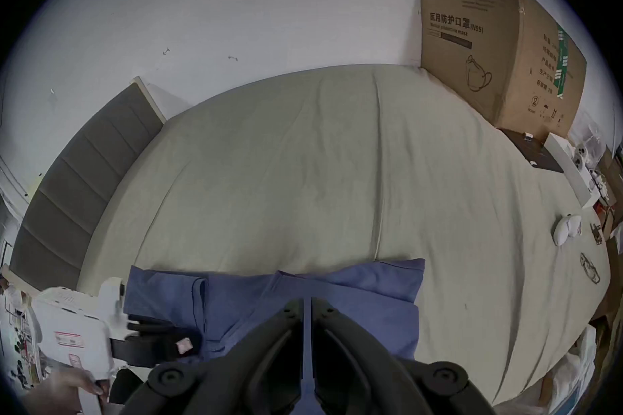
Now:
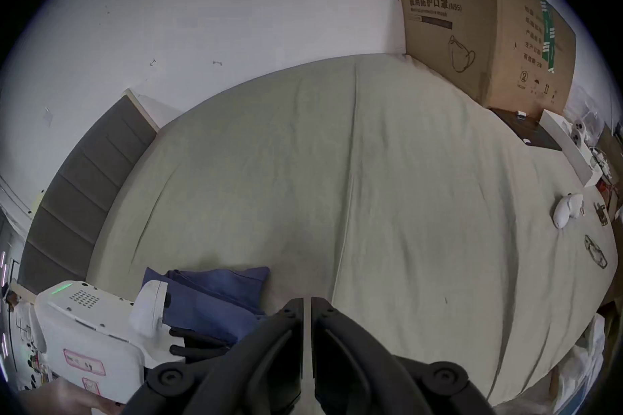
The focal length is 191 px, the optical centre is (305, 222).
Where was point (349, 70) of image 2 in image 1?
[368, 79]
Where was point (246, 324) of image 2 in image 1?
hidden
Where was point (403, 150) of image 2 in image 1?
[427, 165]
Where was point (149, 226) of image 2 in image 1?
[157, 220]
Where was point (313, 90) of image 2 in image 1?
[334, 95]
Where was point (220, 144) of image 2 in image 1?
[238, 141]
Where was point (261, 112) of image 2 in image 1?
[280, 112]
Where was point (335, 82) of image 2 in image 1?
[355, 89]
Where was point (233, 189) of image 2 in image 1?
[257, 189]
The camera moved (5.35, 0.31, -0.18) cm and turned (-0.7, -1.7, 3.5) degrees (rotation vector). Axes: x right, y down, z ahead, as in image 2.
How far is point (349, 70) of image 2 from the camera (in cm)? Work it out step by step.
In image 1: (368, 79)
Lens distortion: too large to triangulate
Depth ≈ 52.4 cm
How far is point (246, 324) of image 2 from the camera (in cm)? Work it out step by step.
In image 1: hidden, so can't triangulate
Depth ≈ 18.9 cm
